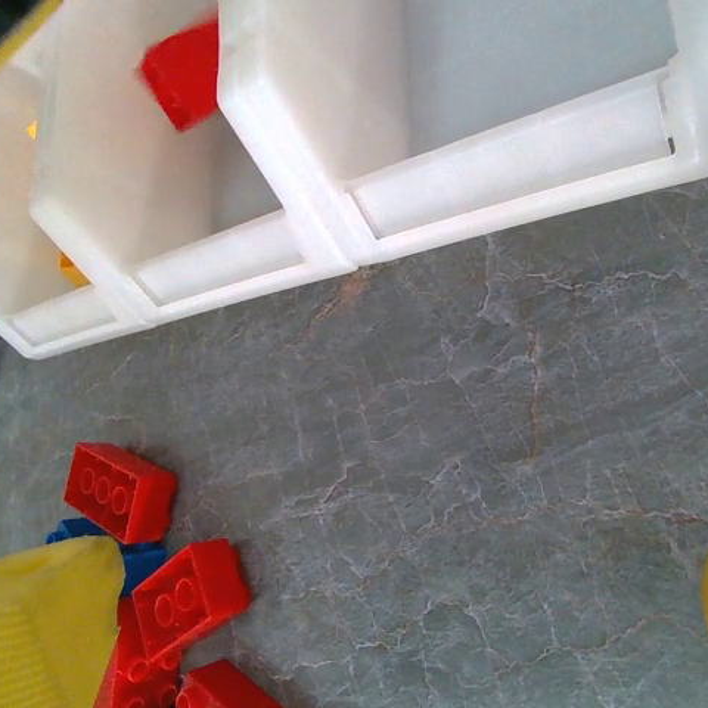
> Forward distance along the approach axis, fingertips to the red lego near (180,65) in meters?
0.205 m forward.
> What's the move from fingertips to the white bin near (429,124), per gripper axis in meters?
Shift 0.007 m right, 0.053 m up and 0.168 m forward.
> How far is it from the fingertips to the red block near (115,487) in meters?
0.234 m.
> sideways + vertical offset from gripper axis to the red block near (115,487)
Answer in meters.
Aligning the claw with the red block near (115,487) in the end effector's frame takes 0.143 m left and 0.108 m down.
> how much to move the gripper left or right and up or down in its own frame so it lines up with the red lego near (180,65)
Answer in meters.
Aligning the claw with the red lego near (180,65) in the gripper's frame takes 0.099 m left and 0.075 m up.
